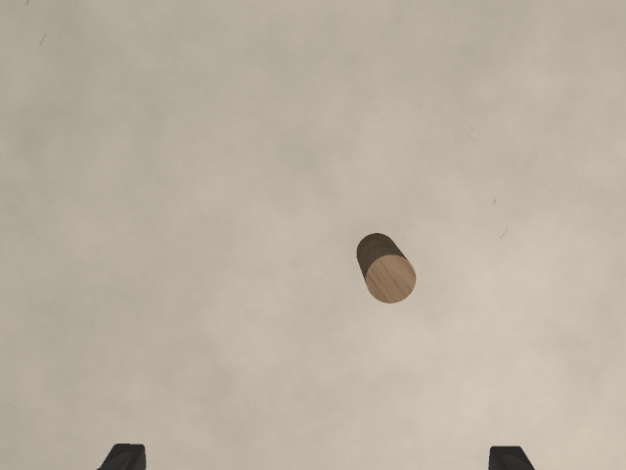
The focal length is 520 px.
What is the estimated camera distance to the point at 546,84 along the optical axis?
0.966ft

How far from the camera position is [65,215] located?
0.309 meters

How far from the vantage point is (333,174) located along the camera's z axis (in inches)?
11.97

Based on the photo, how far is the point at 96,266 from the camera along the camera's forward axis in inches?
12.38

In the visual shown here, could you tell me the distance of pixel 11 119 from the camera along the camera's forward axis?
0.982 ft

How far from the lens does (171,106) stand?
0.298 meters

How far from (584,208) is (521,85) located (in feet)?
0.267

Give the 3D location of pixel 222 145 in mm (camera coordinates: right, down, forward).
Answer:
(-53, -52, 301)

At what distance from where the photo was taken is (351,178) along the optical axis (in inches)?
11.98

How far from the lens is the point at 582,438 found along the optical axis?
0.333m

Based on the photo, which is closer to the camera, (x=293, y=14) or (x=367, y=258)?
(x=367, y=258)

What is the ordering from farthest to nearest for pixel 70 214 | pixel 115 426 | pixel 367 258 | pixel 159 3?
pixel 115 426 > pixel 70 214 > pixel 159 3 > pixel 367 258

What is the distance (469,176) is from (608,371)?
153mm

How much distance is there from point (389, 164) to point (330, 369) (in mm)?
132

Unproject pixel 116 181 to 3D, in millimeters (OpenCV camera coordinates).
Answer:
(-115, -31, 305)

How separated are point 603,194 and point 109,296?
0.302 metres

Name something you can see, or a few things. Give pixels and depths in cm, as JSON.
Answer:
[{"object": "cylinder", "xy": [384, 268], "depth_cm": 25.1}]

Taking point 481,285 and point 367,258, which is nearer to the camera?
point 367,258
